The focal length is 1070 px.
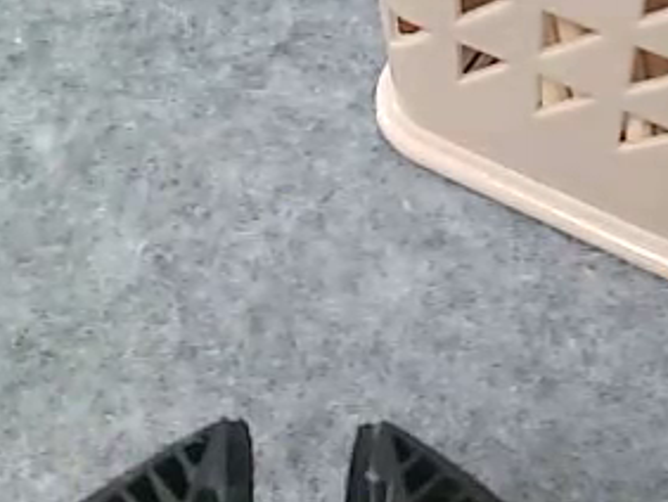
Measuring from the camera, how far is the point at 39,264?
0.217m

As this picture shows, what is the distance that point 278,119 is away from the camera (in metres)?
0.230

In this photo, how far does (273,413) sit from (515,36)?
79mm

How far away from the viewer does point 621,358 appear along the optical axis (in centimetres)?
19.2

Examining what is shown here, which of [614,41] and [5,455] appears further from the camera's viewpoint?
[5,455]

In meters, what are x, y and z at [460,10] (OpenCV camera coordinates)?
(0.021, -0.041, 0.182)

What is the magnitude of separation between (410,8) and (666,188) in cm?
5.4

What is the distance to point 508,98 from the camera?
0.191m

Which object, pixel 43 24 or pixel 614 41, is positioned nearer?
pixel 614 41

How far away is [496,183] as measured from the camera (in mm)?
209

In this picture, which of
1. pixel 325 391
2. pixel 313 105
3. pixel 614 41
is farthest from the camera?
pixel 313 105

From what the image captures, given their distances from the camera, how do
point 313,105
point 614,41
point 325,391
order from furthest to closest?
point 313,105 → point 325,391 → point 614,41

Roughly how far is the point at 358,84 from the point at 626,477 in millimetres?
101

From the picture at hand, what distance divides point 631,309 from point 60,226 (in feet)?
0.379

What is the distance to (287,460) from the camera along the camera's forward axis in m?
0.189

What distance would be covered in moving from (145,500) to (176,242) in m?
0.103

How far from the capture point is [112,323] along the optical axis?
0.208 metres

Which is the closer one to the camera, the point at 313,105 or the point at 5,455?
the point at 5,455

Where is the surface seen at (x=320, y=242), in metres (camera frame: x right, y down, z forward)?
(-0.003, -0.002, 0.213)

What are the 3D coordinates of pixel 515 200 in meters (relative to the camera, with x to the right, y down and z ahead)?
(0.035, -0.010, 0.208)

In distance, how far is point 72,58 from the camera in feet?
0.810

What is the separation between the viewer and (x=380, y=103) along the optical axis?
0.224 metres

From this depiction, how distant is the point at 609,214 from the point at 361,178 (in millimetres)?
51
